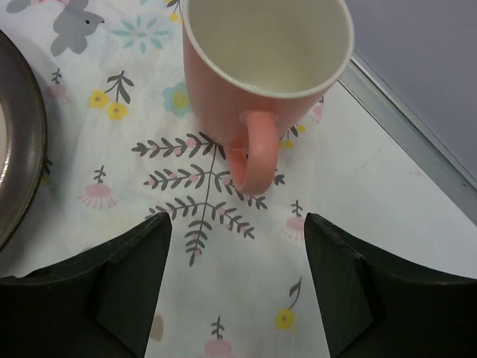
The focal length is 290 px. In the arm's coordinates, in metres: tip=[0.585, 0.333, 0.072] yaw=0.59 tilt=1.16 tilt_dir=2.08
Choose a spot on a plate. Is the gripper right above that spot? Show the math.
Plate: pixel (22, 107)
Where the gripper would land: (220, 232)
Gap right in the picture ≈ -0.129 m
Gap up in the picture ≈ 0.071 m
Picture right, in the arm's axes = (cos(yaw), sin(yaw)) = (cos(0.59), sin(0.59)) = (0.831, 0.556)
Picture up, in the arm's axes = (-sin(yaw), cos(yaw)) = (-0.556, 0.831)
Move = gap right · picture right + gap up · picture up = -0.129 · (0.831, 0.556) + 0.071 · (-0.556, 0.831) = (-0.147, -0.013) m
Goal = tip + move = (0.585, 0.333) + (-0.147, -0.013) = (0.438, 0.320) m
Length of the move = √((-0.147)² + (-0.013)²) = 0.148 m
Lined up (within 0.02 m)? 0.148 ≥ 0.02, so no
